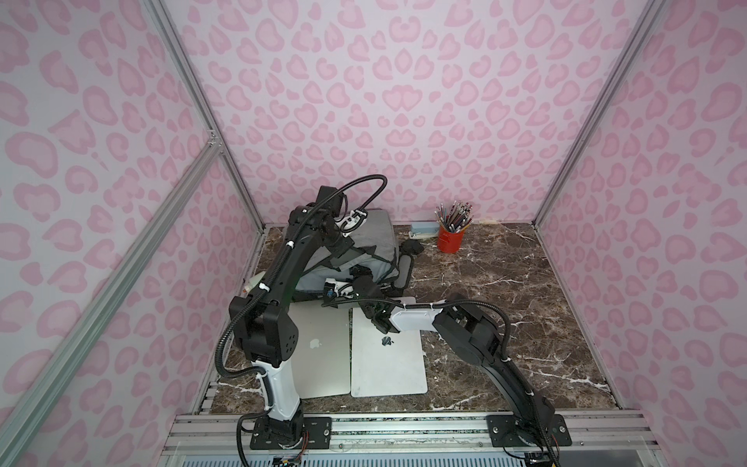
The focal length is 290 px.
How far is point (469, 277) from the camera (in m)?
1.064
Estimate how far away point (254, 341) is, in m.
0.522
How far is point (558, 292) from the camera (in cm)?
102.2
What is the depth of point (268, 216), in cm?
124.3
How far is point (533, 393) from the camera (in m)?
0.616
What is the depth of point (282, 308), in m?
0.499
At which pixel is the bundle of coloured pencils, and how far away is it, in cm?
(459, 216), 104.2 cm
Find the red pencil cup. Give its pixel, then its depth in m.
(447, 241), 1.083 m
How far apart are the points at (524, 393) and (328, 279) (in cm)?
57.7
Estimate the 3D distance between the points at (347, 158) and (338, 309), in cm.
52.9
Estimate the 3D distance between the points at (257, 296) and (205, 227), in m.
0.565
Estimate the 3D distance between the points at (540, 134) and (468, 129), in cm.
24.8
